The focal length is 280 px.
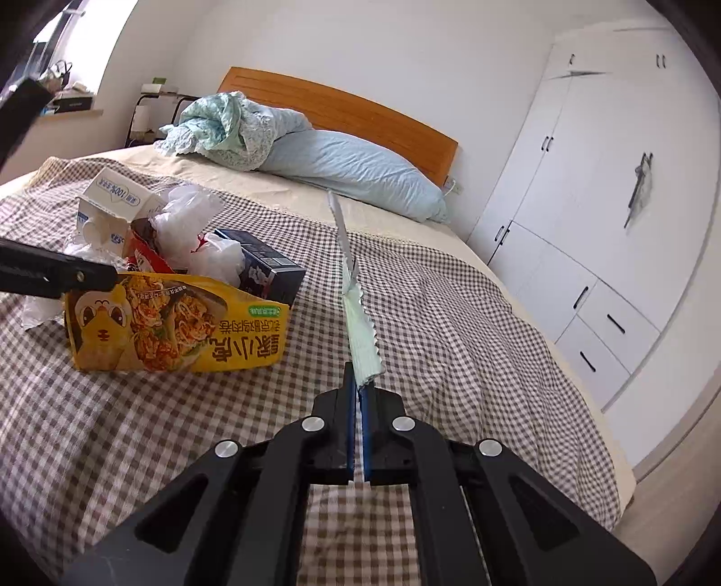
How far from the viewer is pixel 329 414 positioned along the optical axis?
3.50 inches

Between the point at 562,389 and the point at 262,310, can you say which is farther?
the point at 562,389

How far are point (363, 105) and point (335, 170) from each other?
2.786 feet

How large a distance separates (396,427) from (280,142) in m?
1.264

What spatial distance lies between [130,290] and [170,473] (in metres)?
0.138

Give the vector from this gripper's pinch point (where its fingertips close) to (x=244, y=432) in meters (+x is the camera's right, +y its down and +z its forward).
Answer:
(-0.091, 0.068, 0.059)

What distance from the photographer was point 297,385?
0.855ft

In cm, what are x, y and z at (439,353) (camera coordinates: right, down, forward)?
(12.2, 8.0, 40.1)

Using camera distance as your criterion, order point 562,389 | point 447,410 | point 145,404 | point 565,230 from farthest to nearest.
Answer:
point 565,230 > point 562,389 > point 447,410 > point 145,404

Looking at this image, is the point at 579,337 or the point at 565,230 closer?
the point at 579,337

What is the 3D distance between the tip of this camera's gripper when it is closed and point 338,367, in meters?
0.181

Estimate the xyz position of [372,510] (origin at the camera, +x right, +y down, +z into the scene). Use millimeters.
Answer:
(11, 162, 169)

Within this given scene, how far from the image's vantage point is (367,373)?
10.7 cm

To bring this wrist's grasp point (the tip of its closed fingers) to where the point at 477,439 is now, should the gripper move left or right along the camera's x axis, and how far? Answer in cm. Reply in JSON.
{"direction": "right", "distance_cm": 13.1}

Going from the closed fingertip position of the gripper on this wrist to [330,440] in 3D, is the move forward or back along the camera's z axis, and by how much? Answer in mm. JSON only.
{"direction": "back", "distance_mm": 52}

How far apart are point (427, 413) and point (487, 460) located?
0.780 ft

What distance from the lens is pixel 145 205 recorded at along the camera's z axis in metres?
0.187

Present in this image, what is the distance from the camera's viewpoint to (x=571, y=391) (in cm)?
41.3

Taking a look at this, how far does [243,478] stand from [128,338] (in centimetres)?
17.6

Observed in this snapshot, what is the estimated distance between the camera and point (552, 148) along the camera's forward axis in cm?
128.0

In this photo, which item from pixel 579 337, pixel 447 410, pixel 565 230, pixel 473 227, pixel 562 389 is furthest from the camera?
pixel 473 227

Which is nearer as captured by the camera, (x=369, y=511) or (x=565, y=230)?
(x=369, y=511)

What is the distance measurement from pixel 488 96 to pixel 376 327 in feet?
7.061

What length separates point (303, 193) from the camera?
3.203 ft

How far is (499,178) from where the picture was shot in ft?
6.067

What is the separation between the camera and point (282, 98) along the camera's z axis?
143.4cm

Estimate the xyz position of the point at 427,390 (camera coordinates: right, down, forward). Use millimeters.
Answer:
(84, 109, 317)
